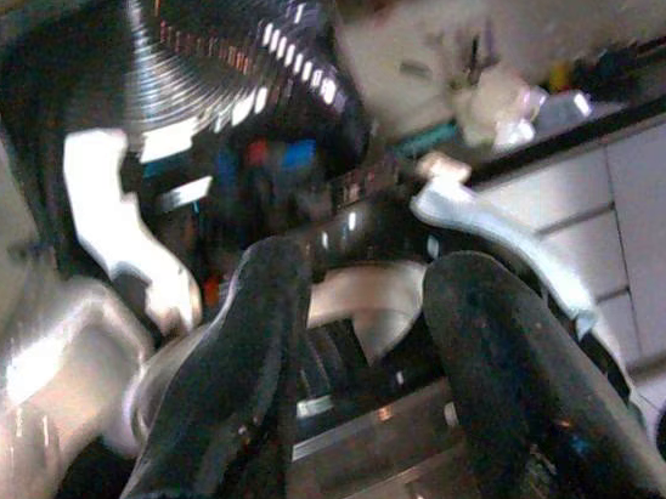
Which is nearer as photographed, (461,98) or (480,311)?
(480,311)

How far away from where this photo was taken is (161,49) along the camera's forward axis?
1.998 feet

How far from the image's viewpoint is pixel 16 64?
1.927ft

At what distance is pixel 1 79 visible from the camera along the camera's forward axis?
588 mm

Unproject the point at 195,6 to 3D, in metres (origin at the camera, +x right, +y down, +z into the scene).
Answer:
(-0.173, -0.303, 0.605)

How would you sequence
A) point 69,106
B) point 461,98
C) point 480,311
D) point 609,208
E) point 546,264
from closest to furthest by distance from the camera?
point 480,311 < point 546,264 < point 69,106 < point 609,208 < point 461,98

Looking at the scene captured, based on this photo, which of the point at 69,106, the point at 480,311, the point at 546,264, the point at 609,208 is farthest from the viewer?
the point at 609,208

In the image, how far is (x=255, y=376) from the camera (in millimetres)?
63

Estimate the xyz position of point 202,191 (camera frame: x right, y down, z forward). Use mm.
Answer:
(-170, -76, 636)

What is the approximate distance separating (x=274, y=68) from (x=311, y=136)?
97 mm

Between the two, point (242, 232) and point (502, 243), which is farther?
point (242, 232)

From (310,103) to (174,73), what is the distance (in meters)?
0.175

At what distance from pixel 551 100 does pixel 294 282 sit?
4.018 feet

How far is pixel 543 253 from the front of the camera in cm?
42.2

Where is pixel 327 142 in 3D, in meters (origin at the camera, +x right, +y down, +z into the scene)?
(-0.009, -0.140, 0.641)

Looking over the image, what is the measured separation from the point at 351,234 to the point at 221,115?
0.749 feet

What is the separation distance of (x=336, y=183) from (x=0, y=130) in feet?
1.367

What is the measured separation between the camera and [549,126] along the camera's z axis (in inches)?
44.21

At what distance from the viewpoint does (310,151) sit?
0.640 meters

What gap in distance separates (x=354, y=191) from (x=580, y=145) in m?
0.519

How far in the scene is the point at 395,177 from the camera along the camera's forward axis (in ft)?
2.123

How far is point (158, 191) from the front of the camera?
2.061 ft

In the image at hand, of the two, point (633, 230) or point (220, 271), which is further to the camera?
point (633, 230)
